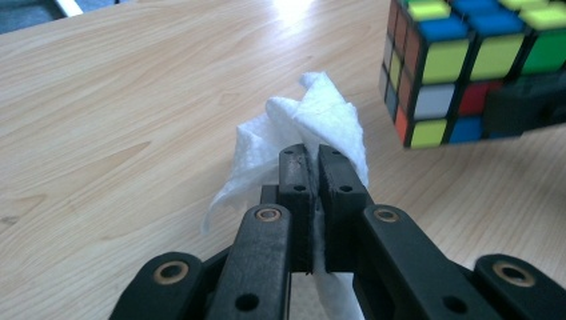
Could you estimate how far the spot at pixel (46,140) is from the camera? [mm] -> The camera is 209 mm from the spot at pixel (46,140).
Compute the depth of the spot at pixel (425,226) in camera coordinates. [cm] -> The spot at pixel (425,226) sits about 19.8 cm away.
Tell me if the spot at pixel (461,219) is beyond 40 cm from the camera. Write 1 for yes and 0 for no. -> 0
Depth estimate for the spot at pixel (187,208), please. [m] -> That's 0.189 m.
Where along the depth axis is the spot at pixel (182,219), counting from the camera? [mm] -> Roughly 185 mm.
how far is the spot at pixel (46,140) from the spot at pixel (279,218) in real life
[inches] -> approx 8.8 in
